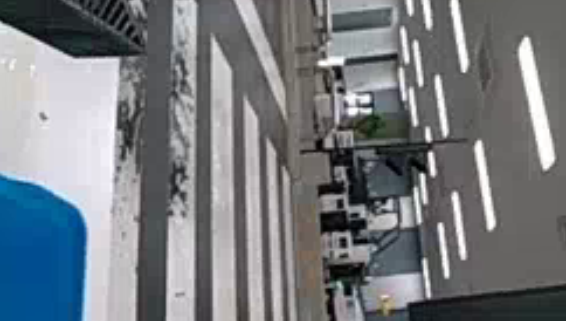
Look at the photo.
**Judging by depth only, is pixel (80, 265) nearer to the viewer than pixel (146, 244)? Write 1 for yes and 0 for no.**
1

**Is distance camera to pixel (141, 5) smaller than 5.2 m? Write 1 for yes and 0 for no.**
1

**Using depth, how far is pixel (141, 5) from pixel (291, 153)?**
4.37 m

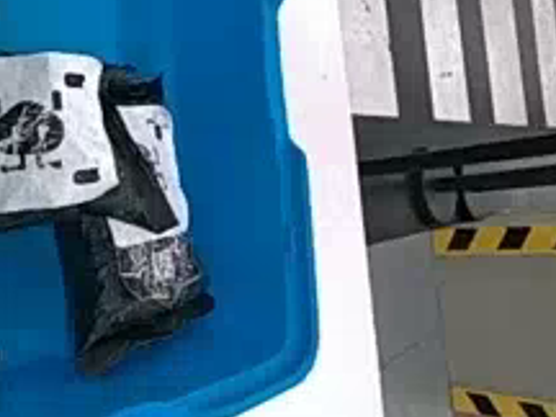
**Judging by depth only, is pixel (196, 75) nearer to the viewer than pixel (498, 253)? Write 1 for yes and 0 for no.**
1

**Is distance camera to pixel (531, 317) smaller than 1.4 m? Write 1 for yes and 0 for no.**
0

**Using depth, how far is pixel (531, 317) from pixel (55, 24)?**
2.17 m

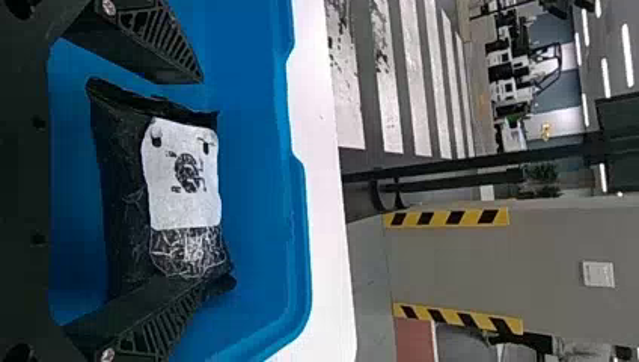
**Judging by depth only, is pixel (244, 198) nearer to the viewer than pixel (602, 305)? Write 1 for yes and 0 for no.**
1

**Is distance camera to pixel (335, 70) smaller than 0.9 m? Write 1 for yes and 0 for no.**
0

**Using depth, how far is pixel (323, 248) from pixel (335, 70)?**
1.75 m

